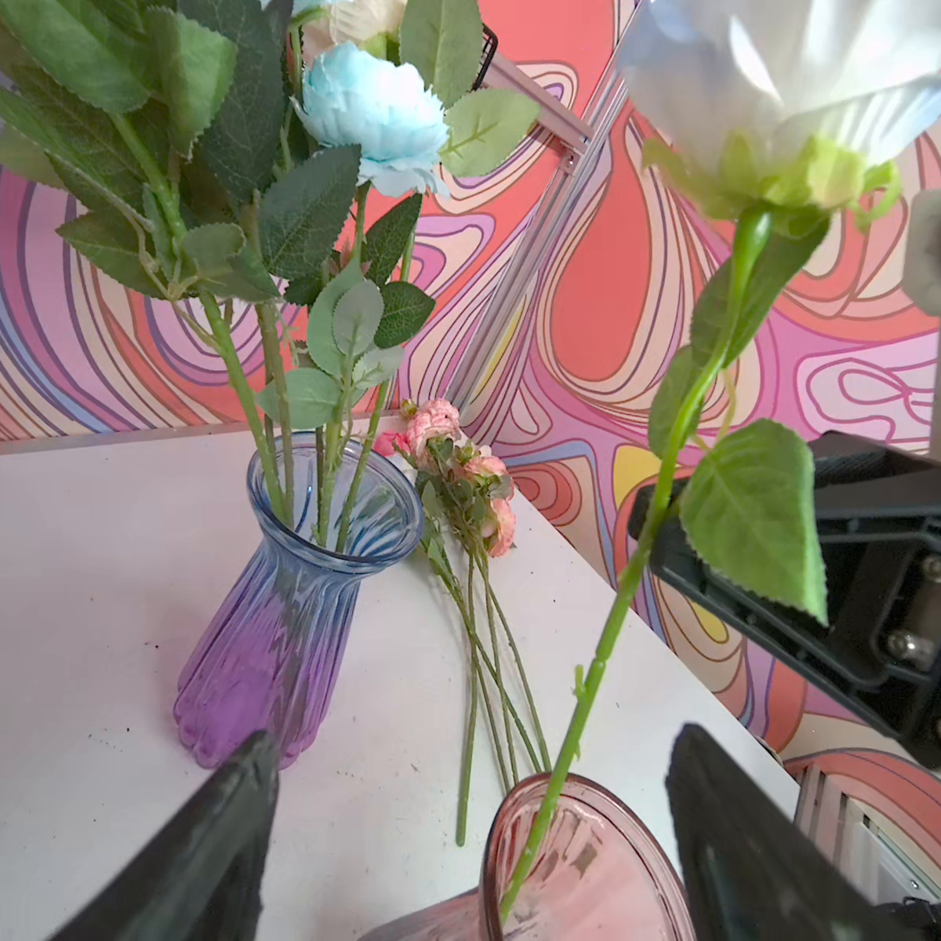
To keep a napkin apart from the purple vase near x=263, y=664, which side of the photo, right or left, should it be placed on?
right

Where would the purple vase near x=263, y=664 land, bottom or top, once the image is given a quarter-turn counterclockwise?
bottom

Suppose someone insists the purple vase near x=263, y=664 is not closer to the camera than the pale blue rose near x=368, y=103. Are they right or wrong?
right

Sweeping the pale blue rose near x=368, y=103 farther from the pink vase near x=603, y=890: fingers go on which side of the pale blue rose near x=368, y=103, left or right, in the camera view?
right

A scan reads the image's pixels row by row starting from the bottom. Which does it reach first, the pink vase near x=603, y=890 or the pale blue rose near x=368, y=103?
the pink vase

